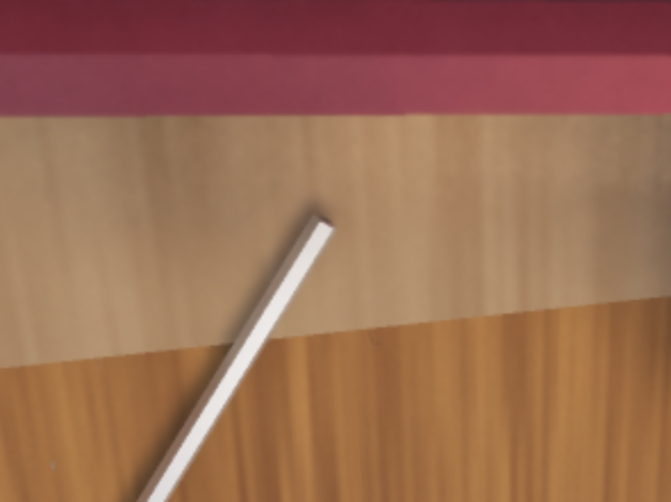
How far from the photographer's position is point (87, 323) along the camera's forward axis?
0.171m

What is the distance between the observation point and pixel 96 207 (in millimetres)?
166

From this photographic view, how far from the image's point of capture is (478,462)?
18.8cm

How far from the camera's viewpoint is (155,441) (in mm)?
179

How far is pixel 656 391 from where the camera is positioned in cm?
18.8
